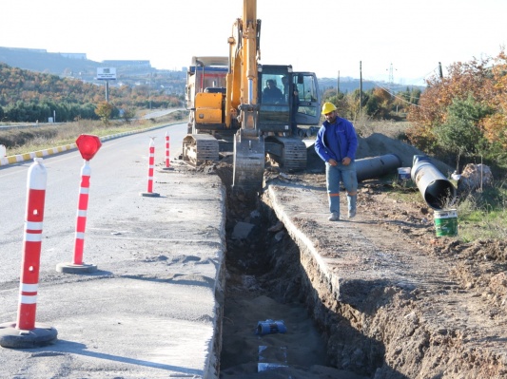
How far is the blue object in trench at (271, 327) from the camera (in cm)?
810.2
